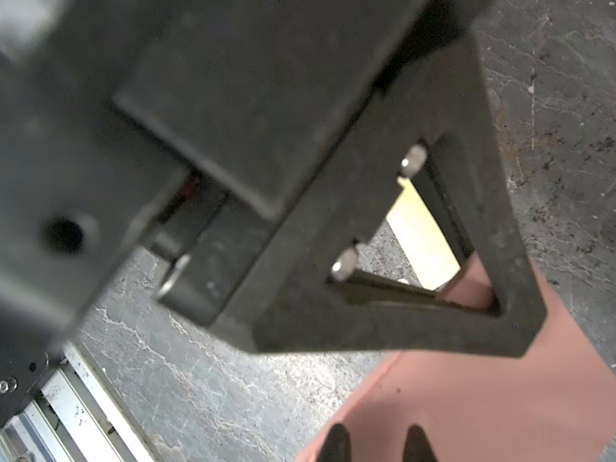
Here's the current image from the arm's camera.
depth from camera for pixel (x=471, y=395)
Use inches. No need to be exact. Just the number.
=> 4
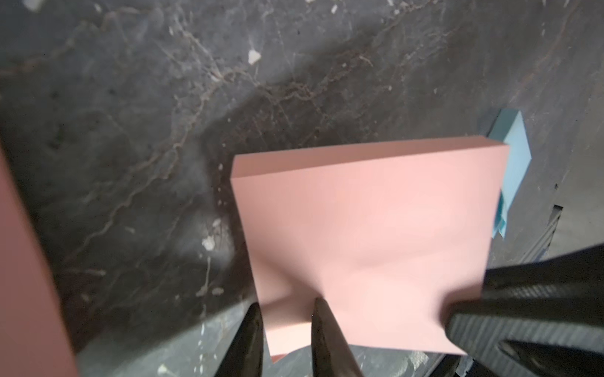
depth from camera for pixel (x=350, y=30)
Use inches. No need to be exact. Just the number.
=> 3
